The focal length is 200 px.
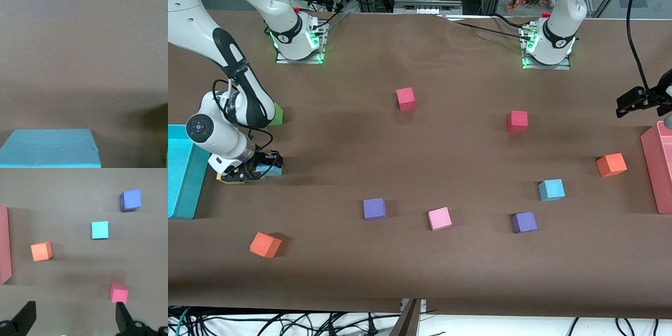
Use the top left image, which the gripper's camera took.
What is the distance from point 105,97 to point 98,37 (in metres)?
0.05

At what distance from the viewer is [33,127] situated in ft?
0.52

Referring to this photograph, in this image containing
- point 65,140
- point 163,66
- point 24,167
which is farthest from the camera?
point 163,66

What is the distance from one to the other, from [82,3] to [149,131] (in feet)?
0.38

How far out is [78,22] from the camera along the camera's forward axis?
0.15 meters

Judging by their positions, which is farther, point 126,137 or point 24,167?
point 126,137

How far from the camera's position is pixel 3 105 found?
155 millimetres

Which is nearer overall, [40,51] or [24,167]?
[24,167]

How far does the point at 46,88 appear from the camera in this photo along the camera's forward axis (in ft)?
0.51

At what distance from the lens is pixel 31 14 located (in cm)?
14.9

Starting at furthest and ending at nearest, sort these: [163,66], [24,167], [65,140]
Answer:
[163,66] → [65,140] → [24,167]

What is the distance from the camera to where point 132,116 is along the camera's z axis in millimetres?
165

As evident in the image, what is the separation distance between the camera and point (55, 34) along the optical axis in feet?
0.50

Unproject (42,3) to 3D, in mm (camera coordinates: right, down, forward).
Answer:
(-31, -59, 149)

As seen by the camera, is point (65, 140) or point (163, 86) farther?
point (163, 86)

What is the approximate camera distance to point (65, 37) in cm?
15.3

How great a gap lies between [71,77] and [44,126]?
1.82 inches

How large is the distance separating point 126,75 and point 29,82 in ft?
0.25

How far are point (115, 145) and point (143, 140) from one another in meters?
0.02

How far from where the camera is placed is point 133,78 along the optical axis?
161 millimetres

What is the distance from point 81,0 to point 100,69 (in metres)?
0.05

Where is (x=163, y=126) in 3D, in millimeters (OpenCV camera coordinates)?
(65, 35, 168)

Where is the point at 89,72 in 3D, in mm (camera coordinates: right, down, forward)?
(4, -9, 158)
